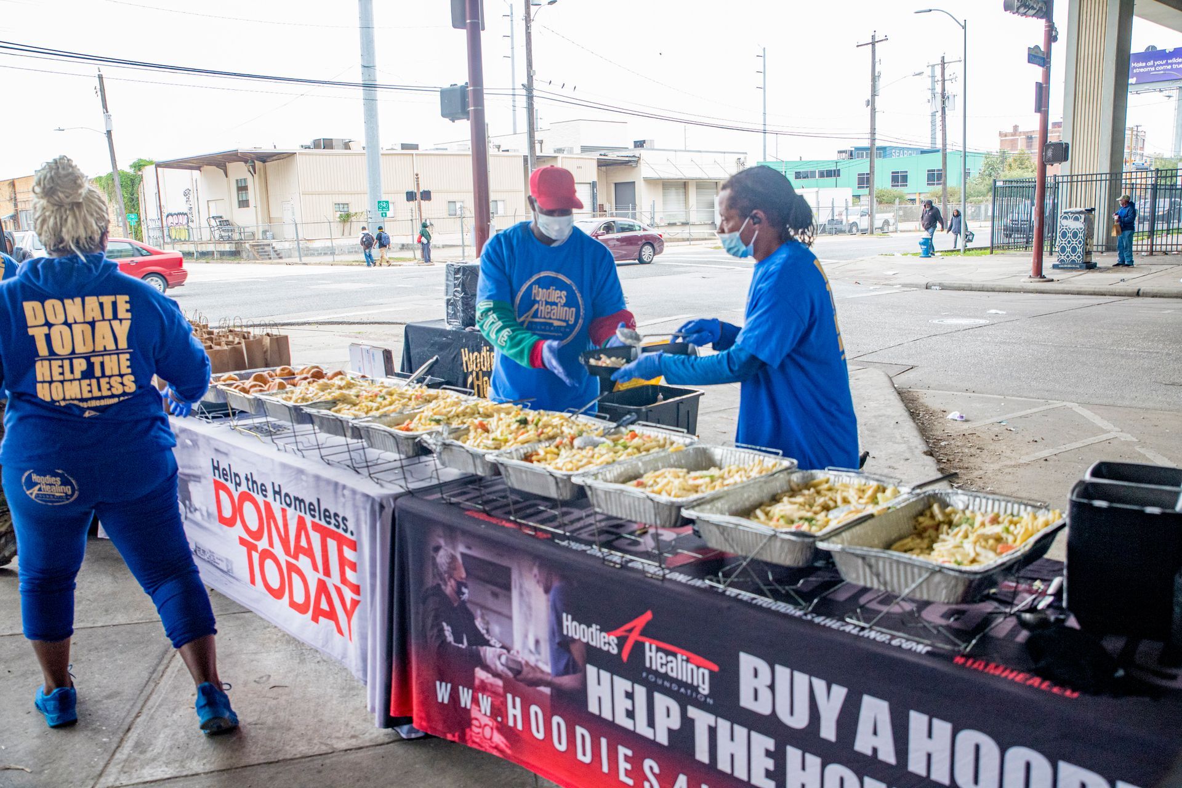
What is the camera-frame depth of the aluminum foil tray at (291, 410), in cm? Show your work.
Edge pixels: (258, 397), (334, 404)
Actual size across the view ≈ 32.0 cm
Apparent size = √((334 - 258)² + (404 - 397)²) = 76 px
Focal length ≈ 890 px
Distance from the camera = focal length · actual size / apparent size = 890 · 32.0 / 76 = 374.7 cm
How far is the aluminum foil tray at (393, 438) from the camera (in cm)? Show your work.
Edge pixels: (352, 420), (422, 410)
Actual size across the view ≈ 25.6 cm
Apparent size = √((422 - 352)² + (420 - 410)²) = 71 px
Distance from the camera = focal length · actual size / apparent size = 890 · 25.6 / 71 = 320.9 cm
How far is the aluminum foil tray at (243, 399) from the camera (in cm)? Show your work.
Edge pixels: (218, 383), (265, 413)
Actual size across the view ≈ 25.7 cm
Apparent size = √((265 - 218)² + (413 - 383)²) = 56 px
Distance from the camera = focal length · actual size / apparent size = 890 · 25.7 / 56 = 408.4 cm
